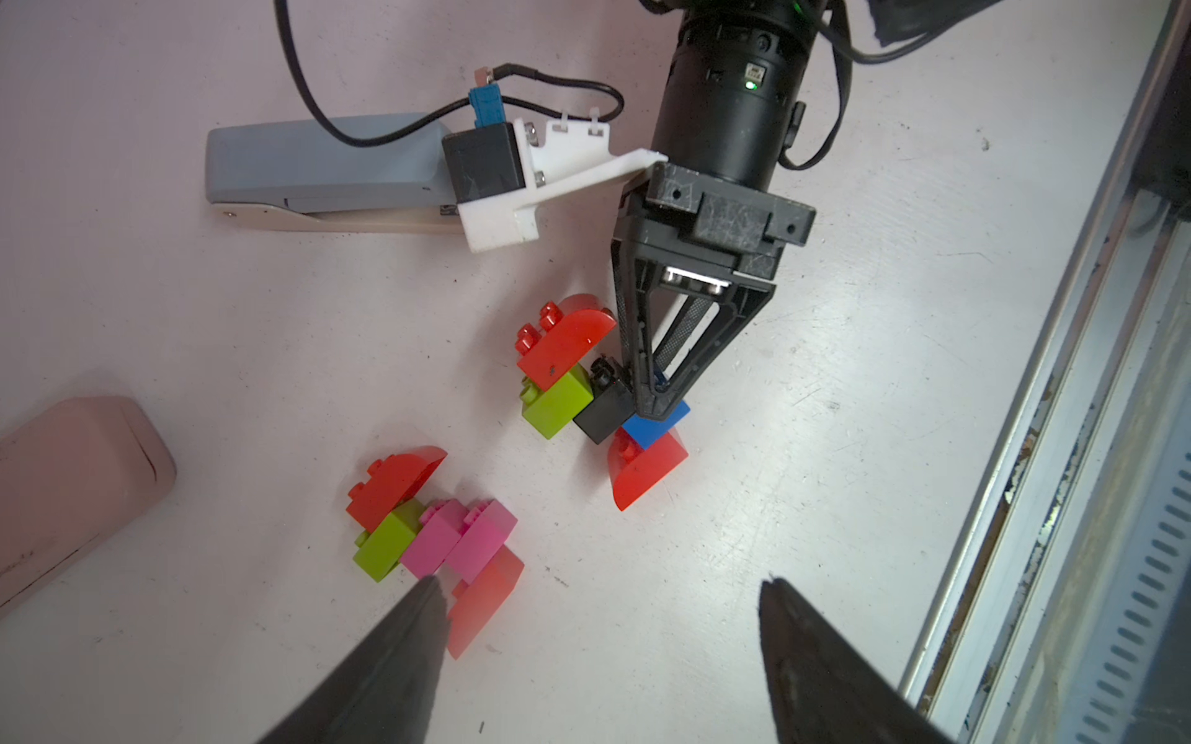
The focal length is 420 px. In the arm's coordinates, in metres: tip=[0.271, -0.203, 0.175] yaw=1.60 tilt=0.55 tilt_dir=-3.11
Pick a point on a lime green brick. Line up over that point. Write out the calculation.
Lime green brick: pixel (552, 407)
Where the gripper would land: (597, 477)
Error right in the picture ~ -0.022 m
Error up in the picture ~ 0.042 m
Picture right, in the arm's axes = (cos(yaw), sin(yaw)) = (cos(1.60), sin(1.60)) = (-0.029, 1.000)
Picture up, in the arm's axes = (-sin(yaw), cos(yaw)) = (-1.000, -0.029)
Move = error right * picture right + error up * picture up = -0.022 * (-0.029, 1.000) + 0.042 * (-1.000, -0.029) = (-0.041, -0.023) m
Goal = tip + move = (0.271, -0.203) + (-0.041, -0.023) = (0.230, -0.226) m
Length of the move = sqrt((-0.041)**2 + (-0.023)**2) = 0.047 m
Lined up already (within 0.02 m)? 0.047 >= 0.02, so no
